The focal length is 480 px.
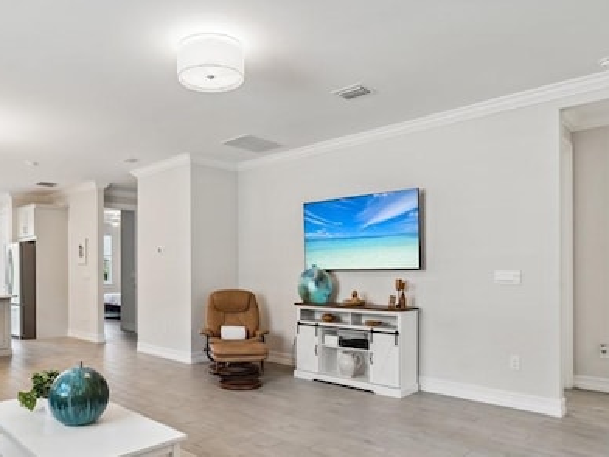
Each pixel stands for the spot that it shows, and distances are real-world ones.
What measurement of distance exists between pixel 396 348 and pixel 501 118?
2.25 meters

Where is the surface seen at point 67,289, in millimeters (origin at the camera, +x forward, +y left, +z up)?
(8280, 4367, -1128)

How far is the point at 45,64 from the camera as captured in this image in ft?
10.7

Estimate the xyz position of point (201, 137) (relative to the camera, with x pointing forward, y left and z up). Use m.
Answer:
(5.31, 1.16, 1.00)

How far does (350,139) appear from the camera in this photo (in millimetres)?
5534

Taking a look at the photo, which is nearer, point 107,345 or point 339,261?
point 339,261

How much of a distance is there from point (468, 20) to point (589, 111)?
91.8 inches

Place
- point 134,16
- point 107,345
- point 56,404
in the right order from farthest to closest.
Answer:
point 107,345 → point 134,16 → point 56,404

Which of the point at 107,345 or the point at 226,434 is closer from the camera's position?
the point at 226,434

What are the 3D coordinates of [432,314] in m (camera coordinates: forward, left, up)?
(4.86, -1.23, -0.86)

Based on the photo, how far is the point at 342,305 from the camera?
5.17m

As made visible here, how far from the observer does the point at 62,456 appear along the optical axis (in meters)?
1.81

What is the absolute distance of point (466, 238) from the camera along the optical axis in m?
4.73

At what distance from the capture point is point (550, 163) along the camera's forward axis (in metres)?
4.33

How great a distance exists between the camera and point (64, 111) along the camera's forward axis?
4233mm

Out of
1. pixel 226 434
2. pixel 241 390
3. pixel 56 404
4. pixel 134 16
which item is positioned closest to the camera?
pixel 56 404

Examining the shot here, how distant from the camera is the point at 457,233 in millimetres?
4782

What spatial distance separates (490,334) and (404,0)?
2985 mm

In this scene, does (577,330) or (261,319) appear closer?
(577,330)

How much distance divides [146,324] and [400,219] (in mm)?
3787

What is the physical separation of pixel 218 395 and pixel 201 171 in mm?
2975

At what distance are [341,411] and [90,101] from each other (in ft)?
11.2

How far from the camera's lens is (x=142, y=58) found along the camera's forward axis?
3.27 metres
